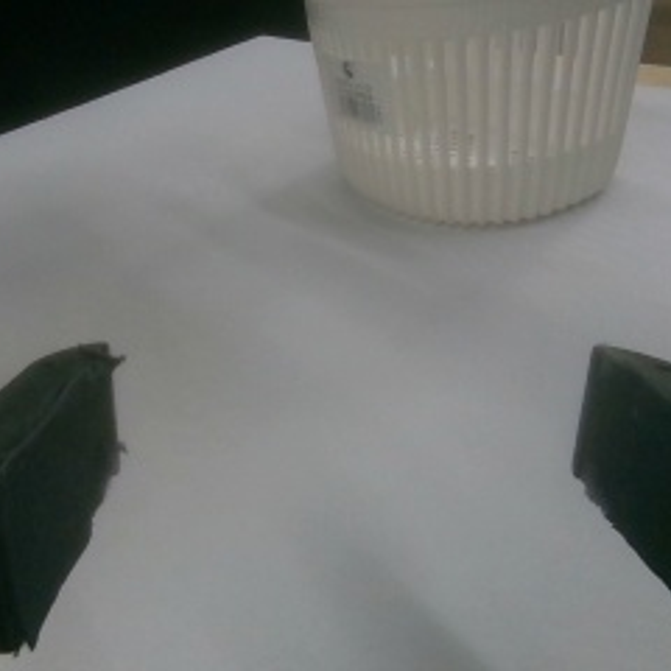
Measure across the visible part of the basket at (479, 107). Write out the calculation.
Actual span ~ 13.2 cm
Opposite edges: (328, 113), (627, 113)
Apparent span = 627 - 328 = 299 px
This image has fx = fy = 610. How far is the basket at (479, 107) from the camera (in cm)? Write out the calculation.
Distance = focal length * actual span / apparent span = 610 * 13.2 / 299 = 26.9 cm
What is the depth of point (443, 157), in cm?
26.2
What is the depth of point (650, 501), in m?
0.084
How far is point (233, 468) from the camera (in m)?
0.197
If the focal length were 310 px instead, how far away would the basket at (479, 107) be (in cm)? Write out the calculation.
Distance = focal length * actual span / apparent span = 310 * 13.2 / 299 = 13.7 cm
